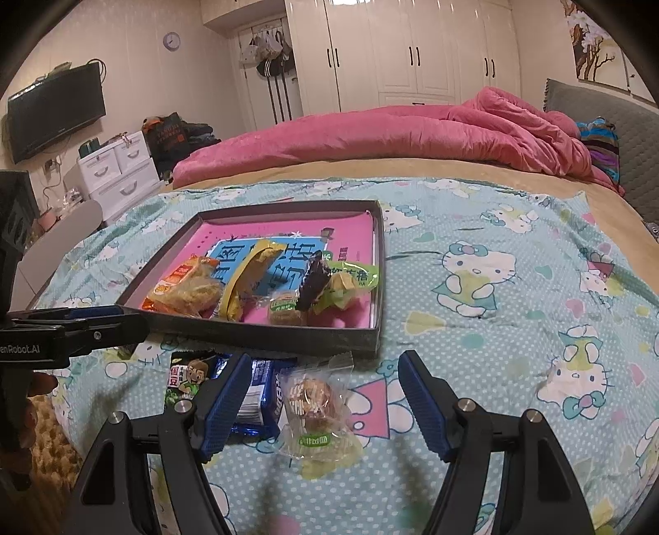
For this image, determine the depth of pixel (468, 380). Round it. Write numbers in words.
Six inches
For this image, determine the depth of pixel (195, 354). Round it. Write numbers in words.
Seven inches
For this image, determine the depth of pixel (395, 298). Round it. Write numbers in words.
Nine inches
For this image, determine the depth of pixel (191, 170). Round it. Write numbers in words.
Twenty-five inches
